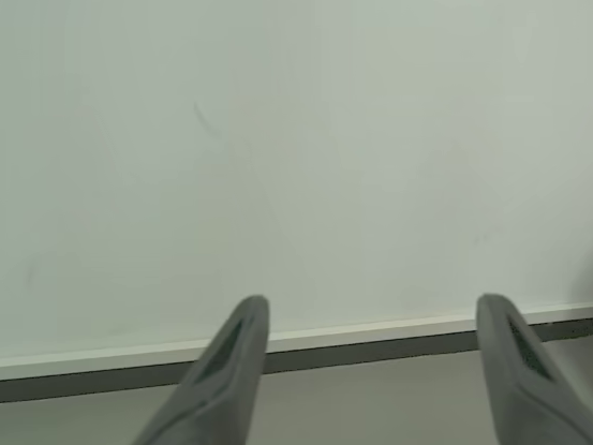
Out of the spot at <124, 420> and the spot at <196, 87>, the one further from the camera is the spot at <124, 420>.
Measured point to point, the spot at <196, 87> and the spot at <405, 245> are 30.7 cm apart.
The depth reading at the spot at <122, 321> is 63.8 cm.
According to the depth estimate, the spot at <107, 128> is 53.3 cm from the camera.
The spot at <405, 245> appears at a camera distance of 65.7 cm.
